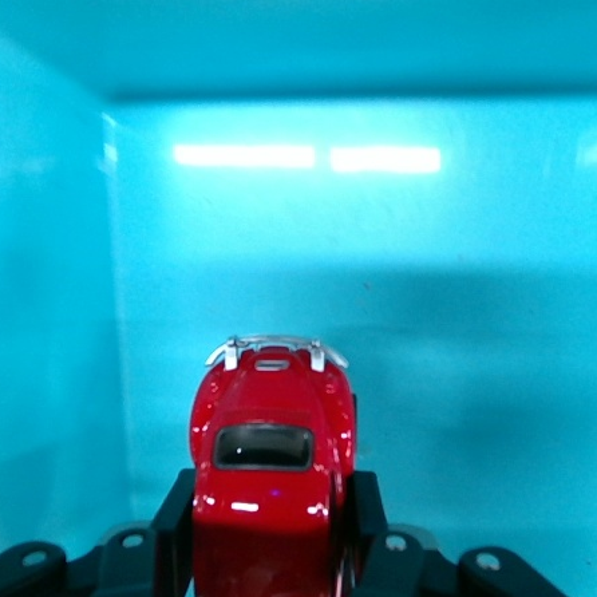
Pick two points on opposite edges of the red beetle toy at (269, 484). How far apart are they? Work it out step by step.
Real span ≈ 3.7 cm
Opposite edges: (194, 486), (346, 482)
Apparent span = sqrt((346 - 194)^2 + (486 - 482)^2) = 152 px
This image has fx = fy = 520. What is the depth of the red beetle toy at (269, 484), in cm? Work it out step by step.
Depth = focal length * real span / apparent span = 520 * 3.7 / 152 = 12.7 cm
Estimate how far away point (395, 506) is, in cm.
23.2
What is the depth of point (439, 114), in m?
0.20
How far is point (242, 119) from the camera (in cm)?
20.9
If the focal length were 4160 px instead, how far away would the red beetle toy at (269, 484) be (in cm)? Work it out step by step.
Depth = focal length * real span / apparent span = 4160 * 3.7 / 152 = 101.3 cm
